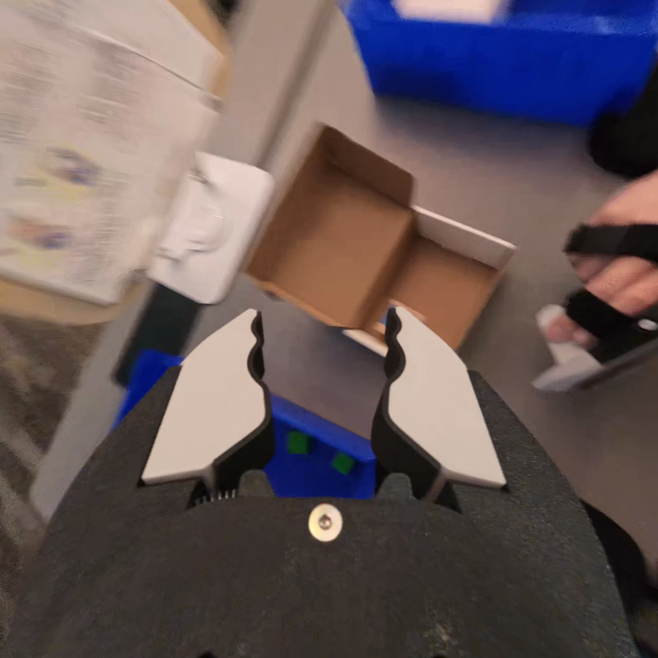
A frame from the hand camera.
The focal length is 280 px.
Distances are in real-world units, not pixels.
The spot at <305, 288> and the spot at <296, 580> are 27 cm apart.
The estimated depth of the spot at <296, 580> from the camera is 4 cm.
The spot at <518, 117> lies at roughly 33 cm from the camera.
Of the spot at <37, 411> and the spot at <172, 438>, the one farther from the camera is the spot at <37, 411>.
